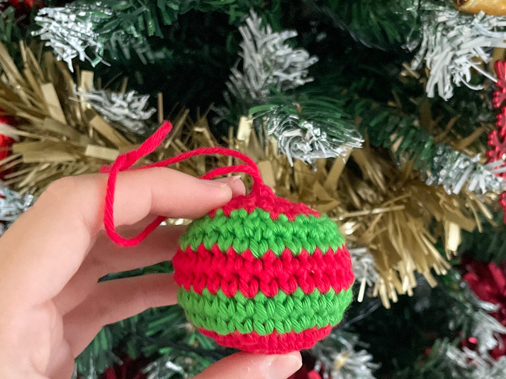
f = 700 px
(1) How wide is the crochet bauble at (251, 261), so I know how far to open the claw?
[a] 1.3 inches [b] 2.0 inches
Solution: [b]
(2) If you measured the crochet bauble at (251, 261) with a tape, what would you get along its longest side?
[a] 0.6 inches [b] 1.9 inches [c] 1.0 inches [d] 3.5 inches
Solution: [d]
